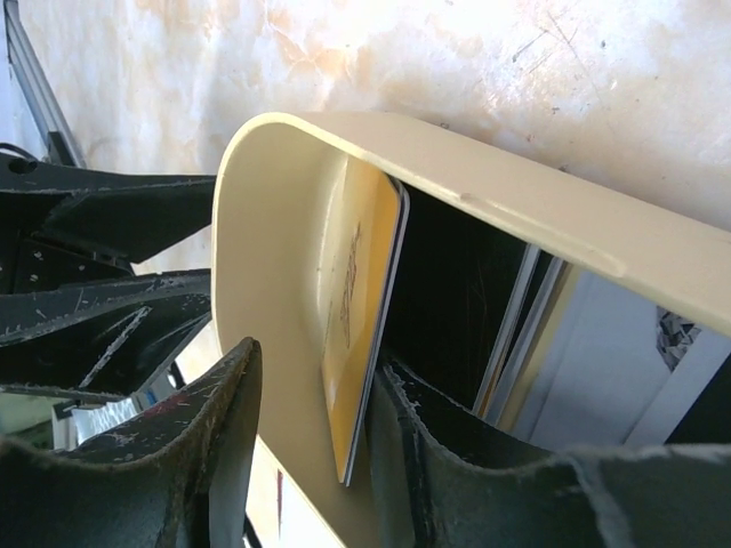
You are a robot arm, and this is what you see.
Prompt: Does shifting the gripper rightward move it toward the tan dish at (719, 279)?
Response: Yes

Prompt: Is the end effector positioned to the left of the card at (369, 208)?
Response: Yes

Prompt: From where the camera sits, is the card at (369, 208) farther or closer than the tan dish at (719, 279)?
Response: Farther

